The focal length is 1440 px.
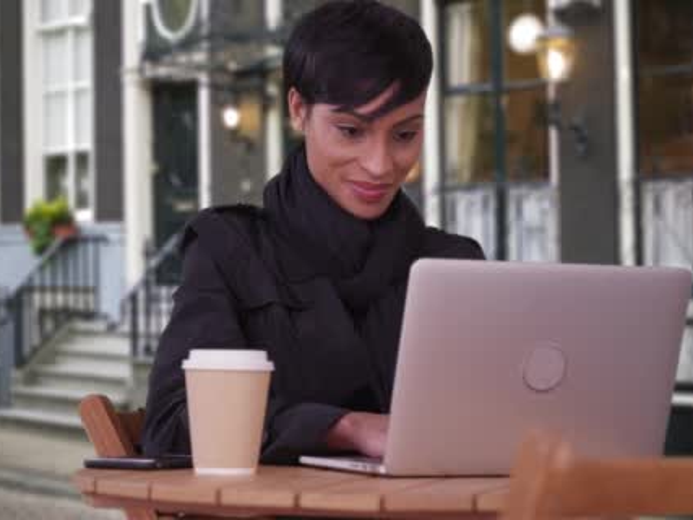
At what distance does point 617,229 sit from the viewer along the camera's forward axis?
6.93m

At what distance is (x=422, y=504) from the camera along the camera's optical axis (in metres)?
1.28

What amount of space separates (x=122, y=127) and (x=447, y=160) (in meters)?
1.74

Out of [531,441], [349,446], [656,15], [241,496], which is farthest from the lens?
[656,15]

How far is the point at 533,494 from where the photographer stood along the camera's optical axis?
3.29 feet

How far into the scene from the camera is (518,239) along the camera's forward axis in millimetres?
7468

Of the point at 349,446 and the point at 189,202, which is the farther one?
the point at 189,202

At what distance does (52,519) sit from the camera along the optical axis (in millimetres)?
5701

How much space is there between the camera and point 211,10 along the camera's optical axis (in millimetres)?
7066

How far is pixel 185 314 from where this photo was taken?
5.59ft

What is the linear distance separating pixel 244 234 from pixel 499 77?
5.95m

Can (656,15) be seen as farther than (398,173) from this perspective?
Yes

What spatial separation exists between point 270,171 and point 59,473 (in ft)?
6.27

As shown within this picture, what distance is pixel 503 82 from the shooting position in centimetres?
755

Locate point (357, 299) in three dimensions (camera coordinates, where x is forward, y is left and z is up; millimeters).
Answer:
(1781, -14, -49)

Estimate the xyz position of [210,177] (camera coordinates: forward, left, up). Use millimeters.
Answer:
(7132, 675, 406)

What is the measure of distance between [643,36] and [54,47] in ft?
9.25

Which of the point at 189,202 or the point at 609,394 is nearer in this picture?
the point at 609,394

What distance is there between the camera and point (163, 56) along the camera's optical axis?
7.42 meters

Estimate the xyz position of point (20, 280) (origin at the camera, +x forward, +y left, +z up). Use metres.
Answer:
(8.02, 1.82, -0.11)

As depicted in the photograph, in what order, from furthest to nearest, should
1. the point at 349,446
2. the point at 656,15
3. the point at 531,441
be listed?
the point at 656,15 → the point at 349,446 → the point at 531,441

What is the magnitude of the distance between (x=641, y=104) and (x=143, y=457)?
18.4ft

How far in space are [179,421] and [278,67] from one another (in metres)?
6.32
